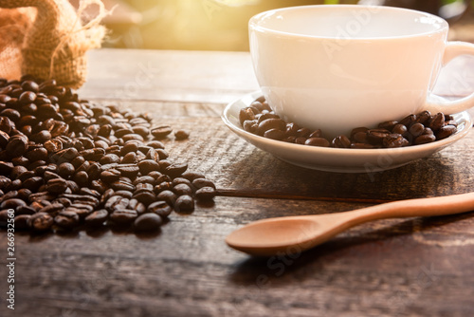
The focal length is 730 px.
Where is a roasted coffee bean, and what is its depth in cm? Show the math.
Pixel: (148, 222)
Edges: (134, 225), (161, 219)
Apparent size = √((161 - 134)² + (225 - 219)²) = 28 px
Actual size ≈ 1.1 cm
Depth = focal length × actual size / apparent size = 730 × 1.1 / 28 = 28.7 cm
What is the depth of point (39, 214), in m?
0.301
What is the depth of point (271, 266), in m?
0.276
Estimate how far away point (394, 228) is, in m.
0.299
